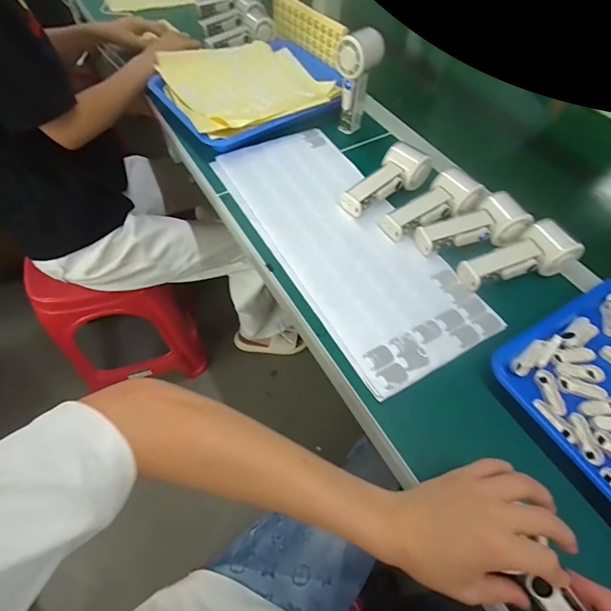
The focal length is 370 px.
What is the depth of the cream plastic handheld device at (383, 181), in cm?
56.4
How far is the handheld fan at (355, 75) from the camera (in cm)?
62.2
